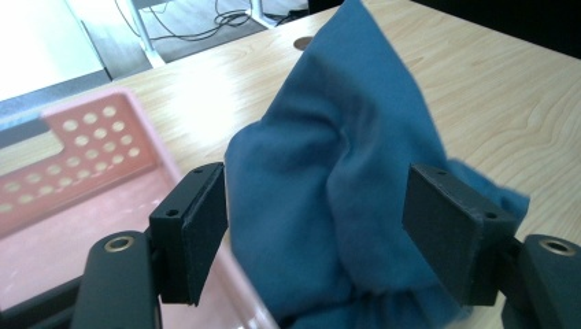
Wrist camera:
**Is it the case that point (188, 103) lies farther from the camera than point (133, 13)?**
nope

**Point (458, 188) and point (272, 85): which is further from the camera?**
point (272, 85)

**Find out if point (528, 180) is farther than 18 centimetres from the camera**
yep

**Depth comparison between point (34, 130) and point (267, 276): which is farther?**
point (34, 130)

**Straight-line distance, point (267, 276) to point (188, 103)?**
25.9 centimetres

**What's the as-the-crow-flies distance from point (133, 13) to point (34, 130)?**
167.6 centimetres

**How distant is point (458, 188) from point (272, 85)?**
32.9 centimetres

